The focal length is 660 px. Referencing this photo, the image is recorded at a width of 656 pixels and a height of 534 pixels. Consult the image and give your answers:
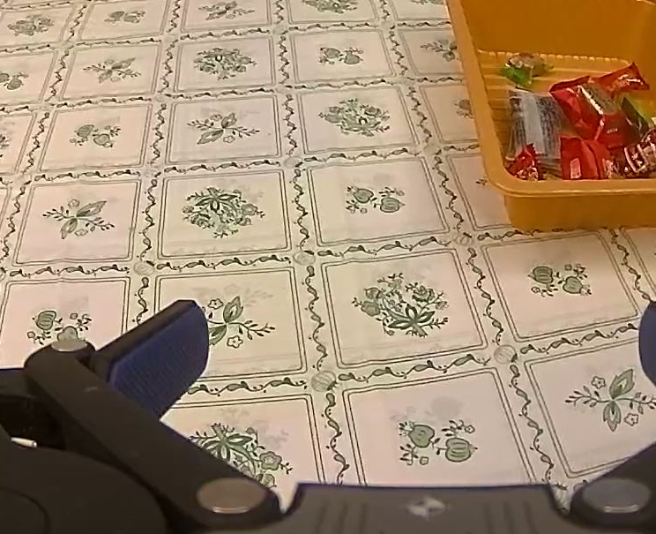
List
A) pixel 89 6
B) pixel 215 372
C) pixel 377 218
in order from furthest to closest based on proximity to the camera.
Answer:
pixel 89 6 → pixel 377 218 → pixel 215 372

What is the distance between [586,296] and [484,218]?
3.45 inches

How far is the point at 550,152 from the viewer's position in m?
0.445

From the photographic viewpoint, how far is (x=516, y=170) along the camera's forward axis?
0.437 meters

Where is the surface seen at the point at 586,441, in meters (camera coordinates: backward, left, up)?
(-0.326, -0.134, -0.098)

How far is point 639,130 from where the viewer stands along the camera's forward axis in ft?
1.509

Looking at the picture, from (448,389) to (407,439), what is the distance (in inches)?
1.49

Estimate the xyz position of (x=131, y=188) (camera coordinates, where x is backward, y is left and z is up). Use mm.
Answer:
(-451, 139, 51)

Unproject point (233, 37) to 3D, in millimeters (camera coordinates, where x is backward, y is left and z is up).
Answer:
(-572, 90, 205)

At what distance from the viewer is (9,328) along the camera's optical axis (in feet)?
1.224

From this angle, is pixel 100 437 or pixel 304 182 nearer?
pixel 100 437

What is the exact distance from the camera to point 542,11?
0.534 meters

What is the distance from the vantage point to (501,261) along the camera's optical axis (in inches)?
16.03

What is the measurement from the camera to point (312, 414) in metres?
0.345

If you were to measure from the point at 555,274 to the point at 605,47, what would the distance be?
28.2 centimetres

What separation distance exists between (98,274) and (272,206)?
125 mm

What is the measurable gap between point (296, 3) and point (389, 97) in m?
0.173

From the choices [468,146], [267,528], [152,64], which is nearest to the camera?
[267,528]

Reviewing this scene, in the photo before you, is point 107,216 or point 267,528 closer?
point 267,528

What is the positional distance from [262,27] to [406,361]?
1.190 ft

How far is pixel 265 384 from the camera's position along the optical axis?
0.356 meters

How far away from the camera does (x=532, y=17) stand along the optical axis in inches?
21.15

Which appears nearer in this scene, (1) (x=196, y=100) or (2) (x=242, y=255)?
(2) (x=242, y=255)
